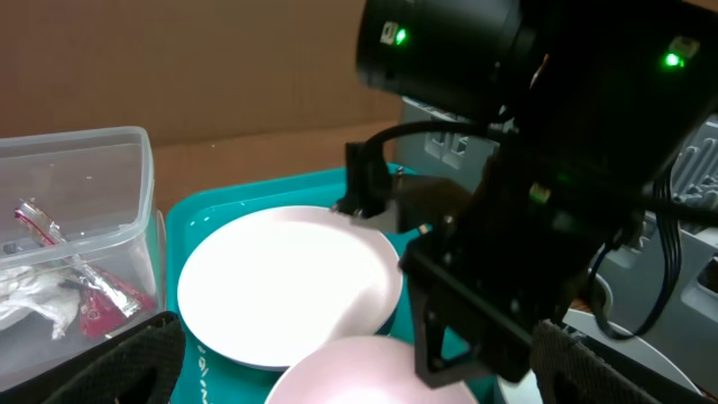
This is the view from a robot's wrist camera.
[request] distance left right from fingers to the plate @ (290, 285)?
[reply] 61 mm left
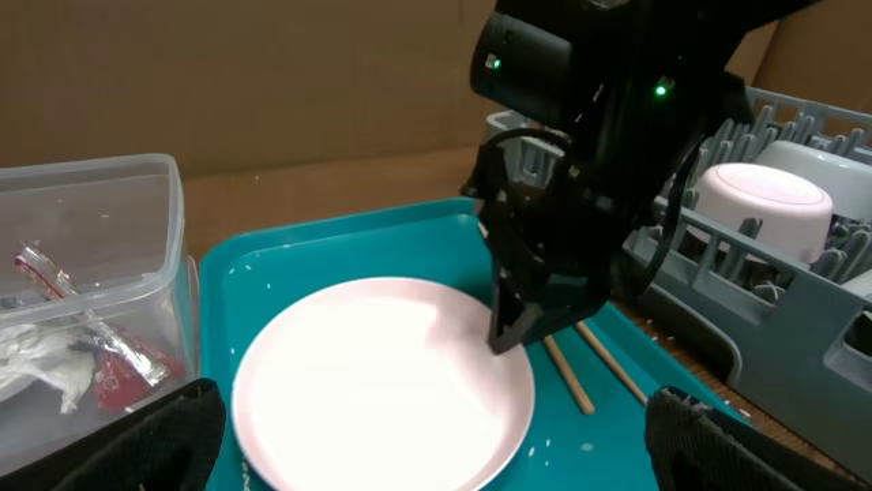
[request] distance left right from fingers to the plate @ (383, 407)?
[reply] 33 mm left
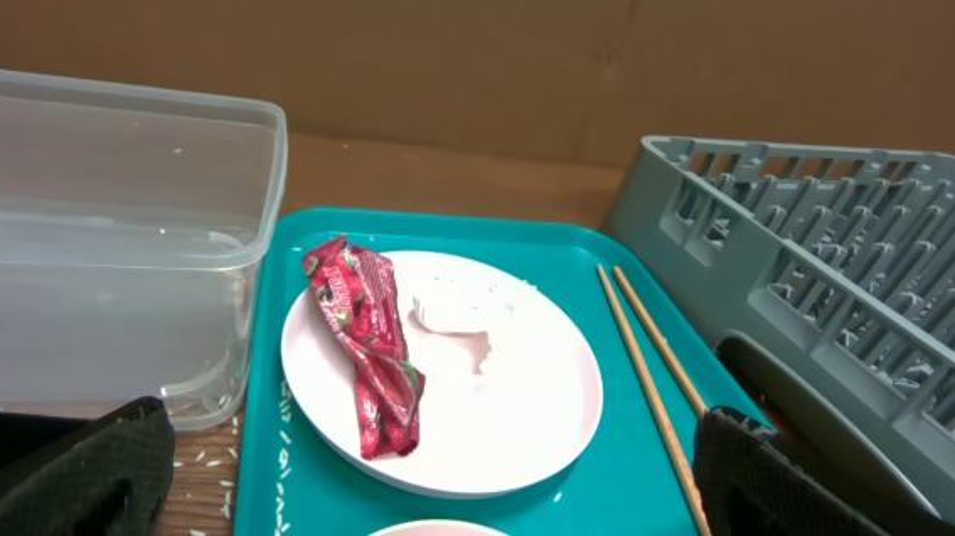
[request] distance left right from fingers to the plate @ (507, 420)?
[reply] 40 mm right
